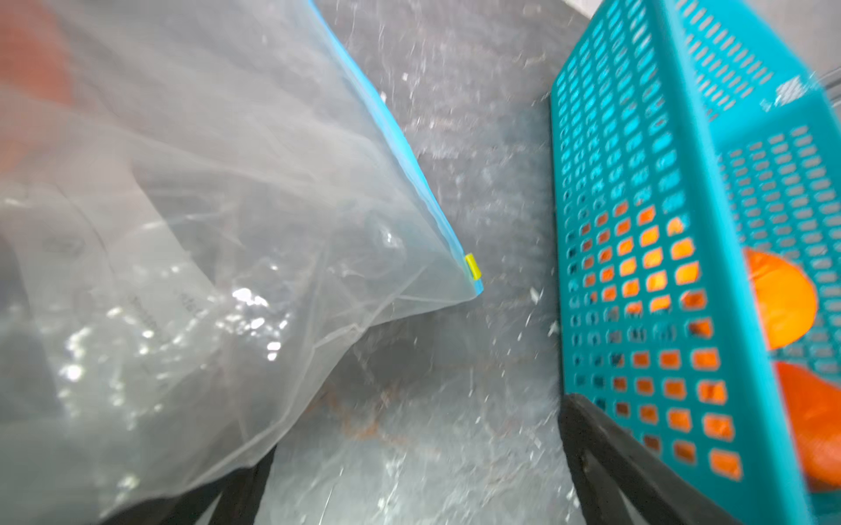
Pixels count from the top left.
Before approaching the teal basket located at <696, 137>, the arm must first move 117 millimetres to the right and 72 millimetres up.
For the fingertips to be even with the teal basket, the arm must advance 68 millimetres.
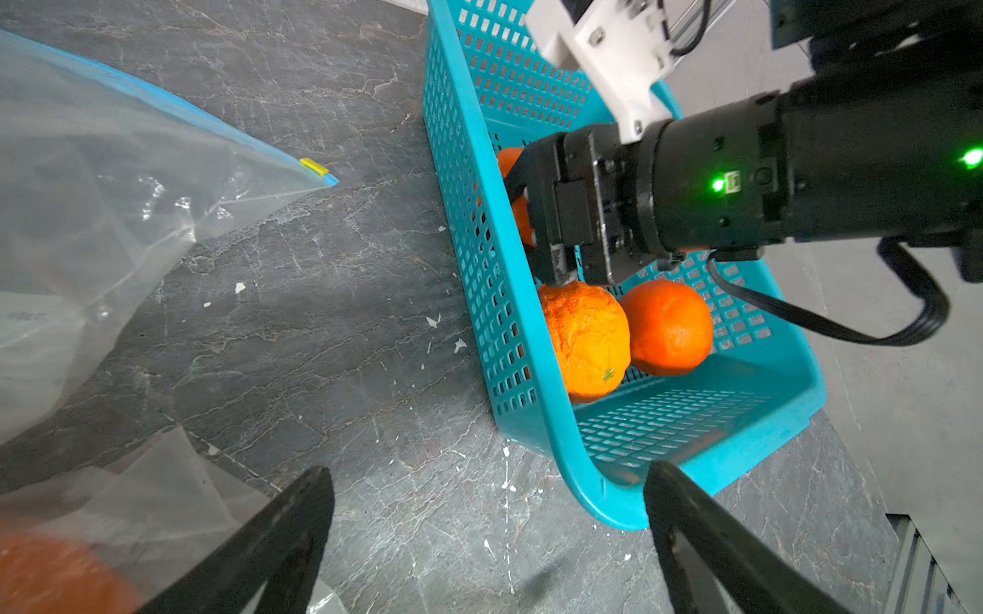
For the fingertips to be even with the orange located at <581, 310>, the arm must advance 118 millimetres.
